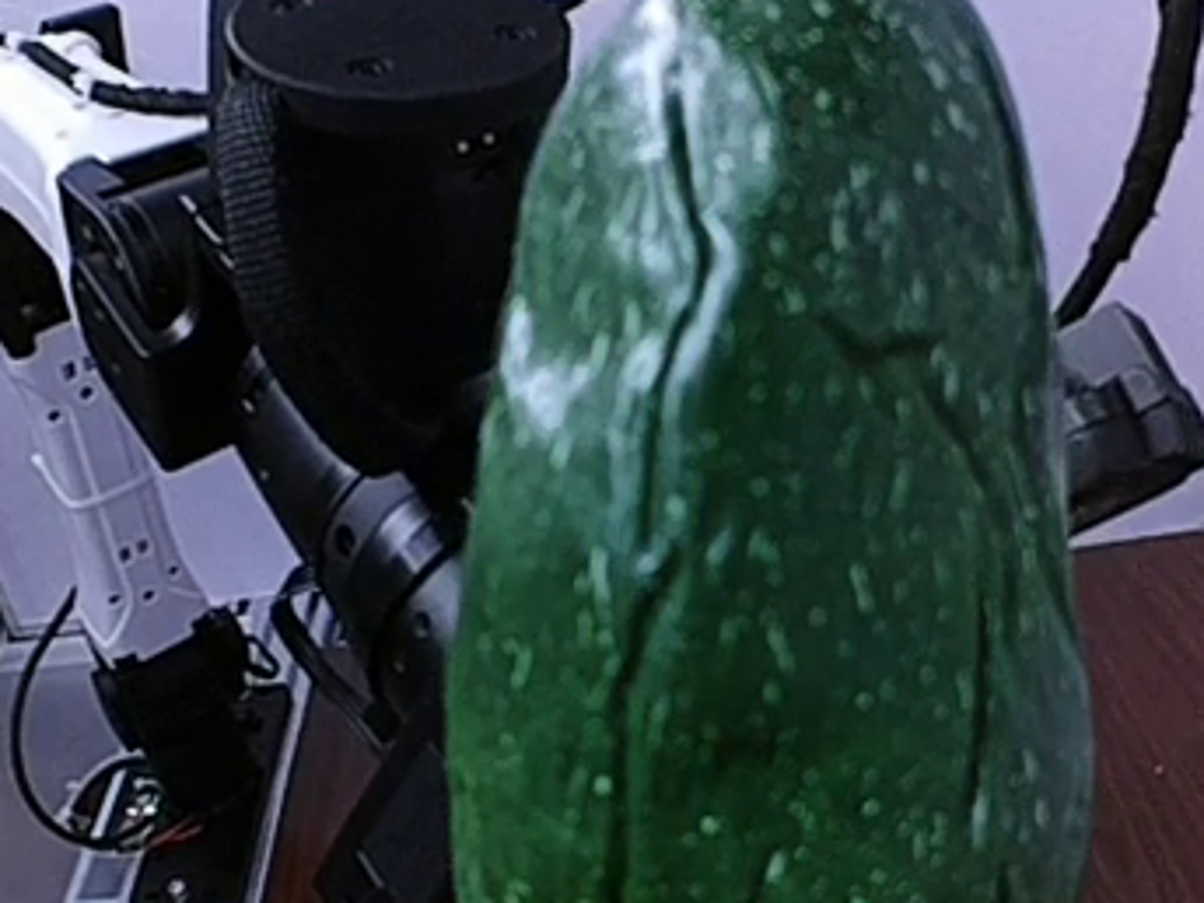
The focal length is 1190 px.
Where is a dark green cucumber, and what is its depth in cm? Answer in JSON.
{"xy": [771, 729], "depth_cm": 5.8}
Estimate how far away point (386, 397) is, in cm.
19.5
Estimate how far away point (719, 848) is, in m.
0.059
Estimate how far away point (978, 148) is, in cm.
6.1
